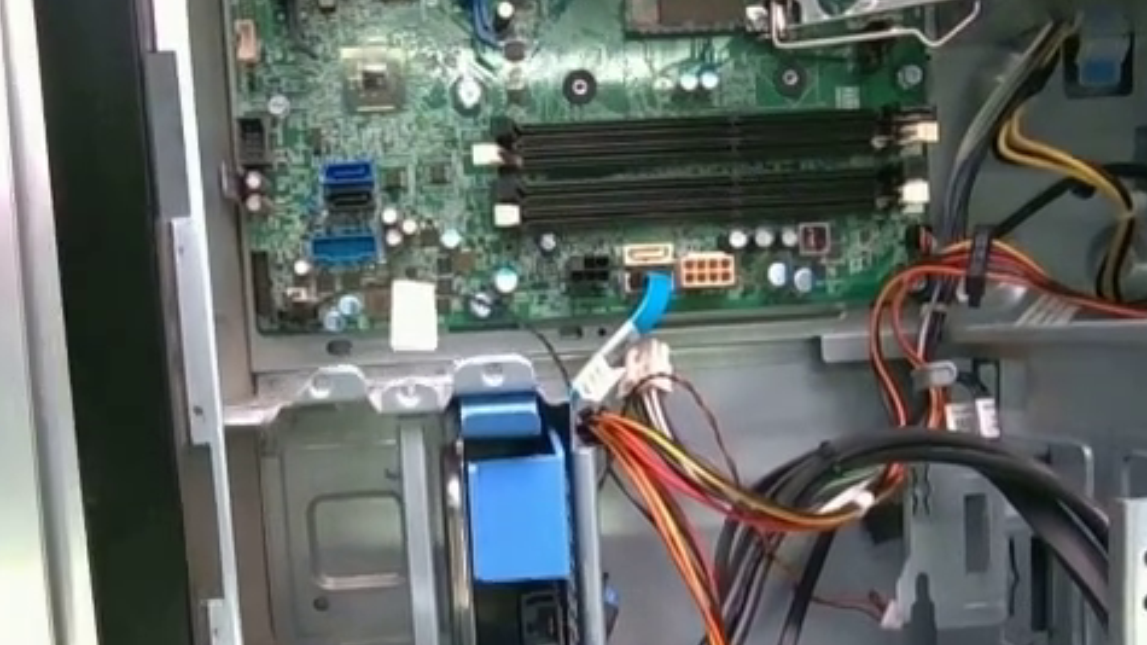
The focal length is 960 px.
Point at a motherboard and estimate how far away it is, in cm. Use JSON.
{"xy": [517, 93], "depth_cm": 33.9}
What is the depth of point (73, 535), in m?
0.366
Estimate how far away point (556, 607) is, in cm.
21.6
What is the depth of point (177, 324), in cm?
19.1
